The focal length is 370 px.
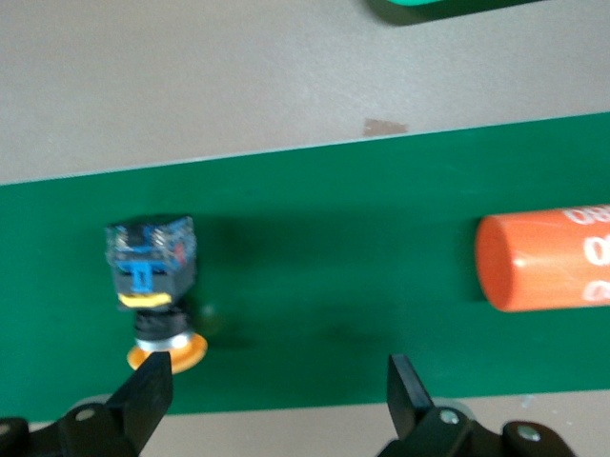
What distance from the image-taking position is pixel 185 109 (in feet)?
0.840

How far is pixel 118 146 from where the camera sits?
264 mm

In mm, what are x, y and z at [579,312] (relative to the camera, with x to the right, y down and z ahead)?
(144, 44, 194)

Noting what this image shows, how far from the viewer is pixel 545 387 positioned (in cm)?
20.3

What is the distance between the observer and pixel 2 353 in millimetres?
221

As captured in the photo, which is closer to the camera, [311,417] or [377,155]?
[377,155]

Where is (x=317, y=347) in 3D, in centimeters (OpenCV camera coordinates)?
(0.6, 6.6, 20.7)

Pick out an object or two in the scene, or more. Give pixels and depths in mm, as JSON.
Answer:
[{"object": "yellow button", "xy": [145, 301], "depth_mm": 170}, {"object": "orange cylinder", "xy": [543, 263], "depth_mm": 159}]

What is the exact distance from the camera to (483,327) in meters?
0.199

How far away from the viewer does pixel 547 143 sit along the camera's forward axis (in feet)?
0.586

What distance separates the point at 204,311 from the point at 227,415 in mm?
145

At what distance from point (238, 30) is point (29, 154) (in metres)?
0.180

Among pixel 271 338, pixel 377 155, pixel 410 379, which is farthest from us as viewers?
pixel 271 338

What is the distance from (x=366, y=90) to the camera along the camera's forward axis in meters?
0.246

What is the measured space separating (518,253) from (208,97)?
21.2cm

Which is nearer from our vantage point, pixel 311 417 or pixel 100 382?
pixel 100 382

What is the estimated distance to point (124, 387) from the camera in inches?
4.77

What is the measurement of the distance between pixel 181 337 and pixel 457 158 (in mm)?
164
